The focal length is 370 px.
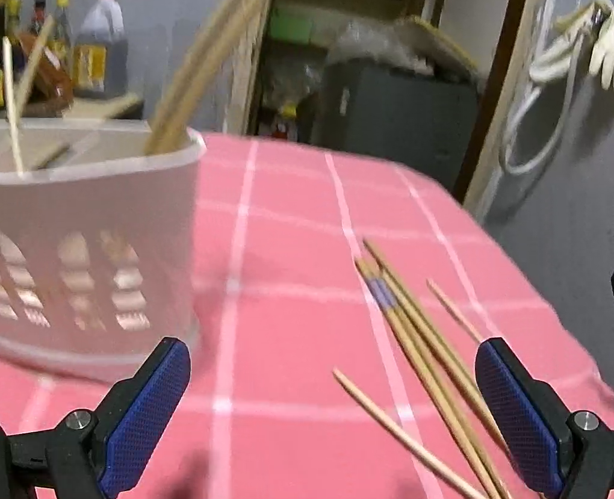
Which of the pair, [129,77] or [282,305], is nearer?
[282,305]

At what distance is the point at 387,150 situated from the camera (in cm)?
128.2

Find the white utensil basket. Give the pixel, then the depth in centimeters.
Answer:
(55, 243), 13.0 centimeters

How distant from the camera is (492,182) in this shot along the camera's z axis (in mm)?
967

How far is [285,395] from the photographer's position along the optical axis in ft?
0.659

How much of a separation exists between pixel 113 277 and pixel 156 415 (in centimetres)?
8.5

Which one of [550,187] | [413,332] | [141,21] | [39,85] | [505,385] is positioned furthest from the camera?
[550,187]

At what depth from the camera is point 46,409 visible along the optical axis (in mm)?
151

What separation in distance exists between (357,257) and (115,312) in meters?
0.220

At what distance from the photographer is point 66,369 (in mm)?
169

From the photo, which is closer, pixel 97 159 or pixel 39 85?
pixel 97 159

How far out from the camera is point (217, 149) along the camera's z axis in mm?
459

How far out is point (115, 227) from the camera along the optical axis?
5.42 inches

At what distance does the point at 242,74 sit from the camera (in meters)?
0.781

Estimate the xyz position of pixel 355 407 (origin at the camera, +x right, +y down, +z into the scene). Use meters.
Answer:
(0.027, 0.092, 0.201)

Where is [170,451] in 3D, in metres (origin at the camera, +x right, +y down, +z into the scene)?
(-0.069, 0.099, 0.154)

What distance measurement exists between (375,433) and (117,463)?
0.516 feet

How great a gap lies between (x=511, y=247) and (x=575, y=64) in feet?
1.894
